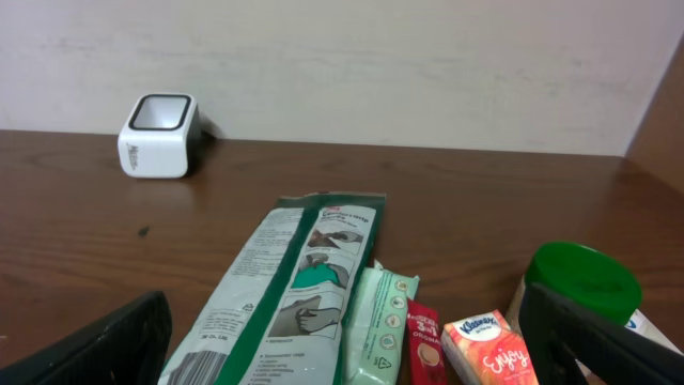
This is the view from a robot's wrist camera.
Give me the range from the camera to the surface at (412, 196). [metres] 0.480
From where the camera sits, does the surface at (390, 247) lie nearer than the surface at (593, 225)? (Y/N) Y
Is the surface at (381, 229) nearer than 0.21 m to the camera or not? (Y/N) N
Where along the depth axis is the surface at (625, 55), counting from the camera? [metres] 0.555
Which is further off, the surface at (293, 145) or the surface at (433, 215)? surface at (293, 145)
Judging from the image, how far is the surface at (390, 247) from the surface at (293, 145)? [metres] 0.297
